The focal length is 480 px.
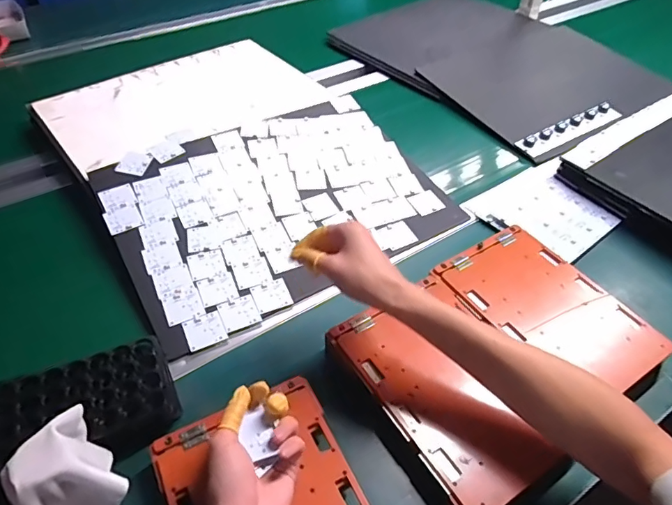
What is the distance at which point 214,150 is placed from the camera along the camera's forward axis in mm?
796

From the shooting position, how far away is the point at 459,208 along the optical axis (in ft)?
2.494

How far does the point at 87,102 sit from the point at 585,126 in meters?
0.930

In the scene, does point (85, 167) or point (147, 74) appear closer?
point (85, 167)

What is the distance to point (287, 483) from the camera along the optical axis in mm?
423

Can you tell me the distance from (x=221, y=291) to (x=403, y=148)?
0.602 m

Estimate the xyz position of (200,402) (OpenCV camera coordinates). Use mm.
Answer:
(-154, 169, 547)

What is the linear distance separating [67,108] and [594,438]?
940 millimetres

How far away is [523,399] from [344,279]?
20.0 cm

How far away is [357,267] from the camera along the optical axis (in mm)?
483

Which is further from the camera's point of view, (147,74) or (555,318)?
(147,74)

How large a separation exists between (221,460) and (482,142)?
0.793 m

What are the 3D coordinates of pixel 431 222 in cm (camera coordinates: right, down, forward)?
(14.7, -4.6, 74.9)

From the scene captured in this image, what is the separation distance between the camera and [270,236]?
2.318ft

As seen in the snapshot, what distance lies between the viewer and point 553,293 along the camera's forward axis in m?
0.613

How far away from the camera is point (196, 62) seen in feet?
3.297

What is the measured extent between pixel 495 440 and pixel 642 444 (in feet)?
0.423

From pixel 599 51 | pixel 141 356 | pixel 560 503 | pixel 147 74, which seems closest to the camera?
pixel 560 503

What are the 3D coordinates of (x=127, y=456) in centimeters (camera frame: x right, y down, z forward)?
(-20.8, 20.3, 48.1)

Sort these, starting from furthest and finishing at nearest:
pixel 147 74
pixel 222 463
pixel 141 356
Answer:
pixel 147 74 > pixel 141 356 > pixel 222 463

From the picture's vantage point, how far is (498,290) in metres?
0.610

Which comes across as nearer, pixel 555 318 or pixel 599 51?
pixel 555 318

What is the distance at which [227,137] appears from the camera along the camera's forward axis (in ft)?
2.672
